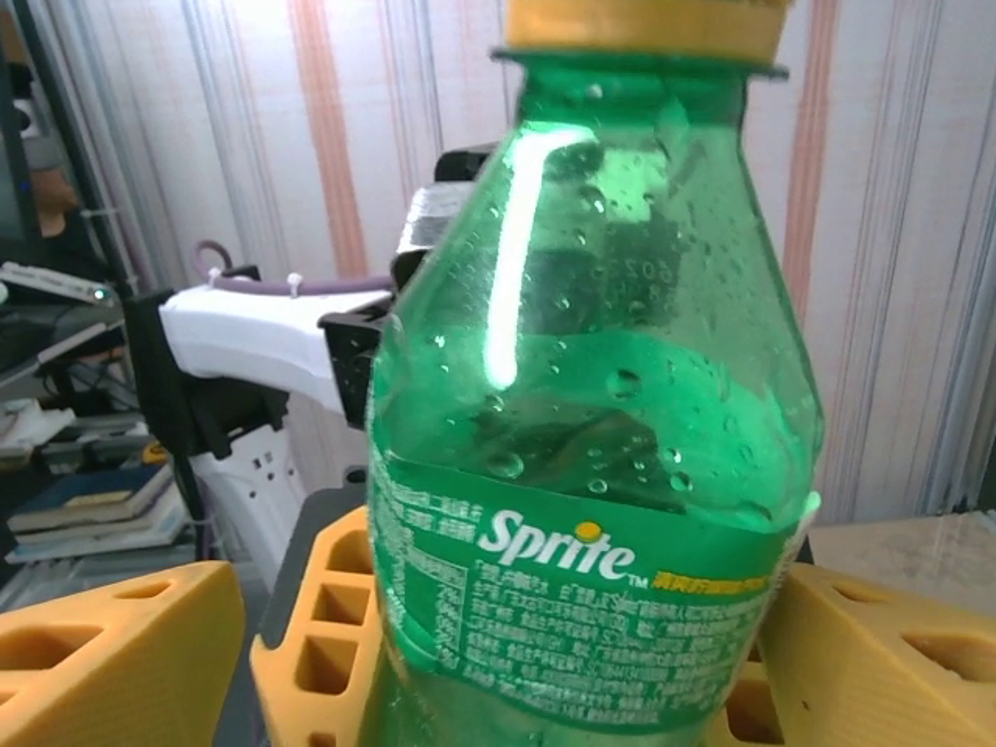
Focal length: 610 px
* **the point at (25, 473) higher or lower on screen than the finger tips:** Higher
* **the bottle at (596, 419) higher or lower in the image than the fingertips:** Higher
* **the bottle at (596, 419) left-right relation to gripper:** Right
